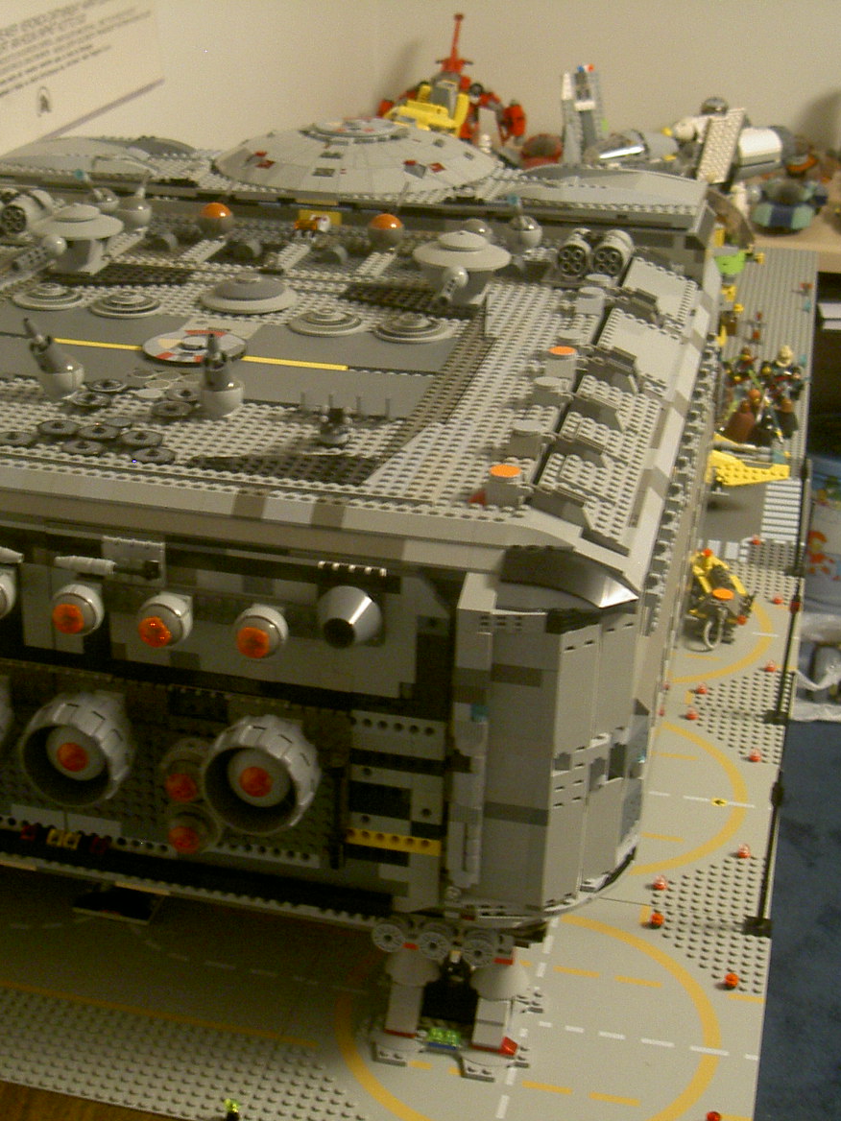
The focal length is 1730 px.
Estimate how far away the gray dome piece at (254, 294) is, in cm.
113.1
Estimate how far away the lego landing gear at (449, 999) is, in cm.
95.3
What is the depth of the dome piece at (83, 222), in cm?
121.6
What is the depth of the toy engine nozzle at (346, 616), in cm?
83.0
